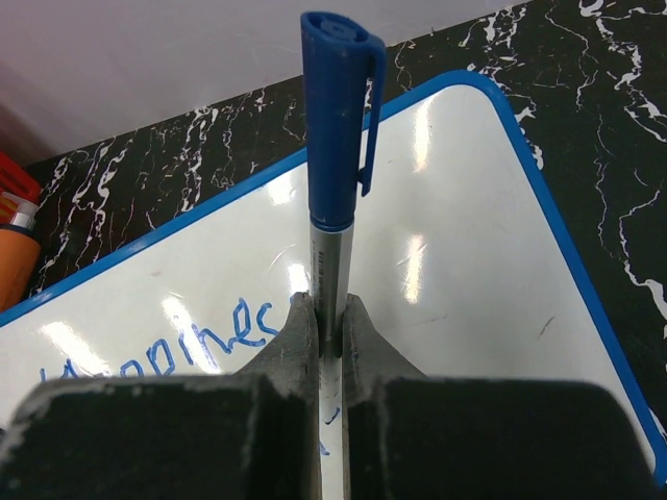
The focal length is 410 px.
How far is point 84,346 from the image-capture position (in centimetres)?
19.3

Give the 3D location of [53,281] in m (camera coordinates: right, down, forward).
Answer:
(-0.319, 0.031, 0.453)

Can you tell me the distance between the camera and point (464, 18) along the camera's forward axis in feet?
1.399

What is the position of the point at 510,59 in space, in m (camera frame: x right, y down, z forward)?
(0.162, -0.183, 0.379)

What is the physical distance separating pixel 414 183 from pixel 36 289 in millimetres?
473

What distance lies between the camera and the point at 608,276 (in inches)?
10.12

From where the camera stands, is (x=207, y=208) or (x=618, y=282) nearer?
(x=207, y=208)

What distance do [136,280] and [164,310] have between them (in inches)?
0.75

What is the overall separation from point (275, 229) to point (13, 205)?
1.621ft

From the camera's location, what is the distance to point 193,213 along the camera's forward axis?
180 mm

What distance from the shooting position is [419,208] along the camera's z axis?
0.170 meters

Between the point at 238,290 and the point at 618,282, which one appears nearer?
the point at 238,290

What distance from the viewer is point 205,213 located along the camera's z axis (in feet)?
0.589

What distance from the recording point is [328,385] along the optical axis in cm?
15.1

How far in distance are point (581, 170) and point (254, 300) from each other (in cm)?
26.1

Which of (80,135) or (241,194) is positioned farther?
(80,135)

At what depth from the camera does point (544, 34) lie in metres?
0.380

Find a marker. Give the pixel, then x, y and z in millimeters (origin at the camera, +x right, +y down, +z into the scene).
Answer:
(339,135), at (0, -22, 76)

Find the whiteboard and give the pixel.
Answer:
(469, 240)
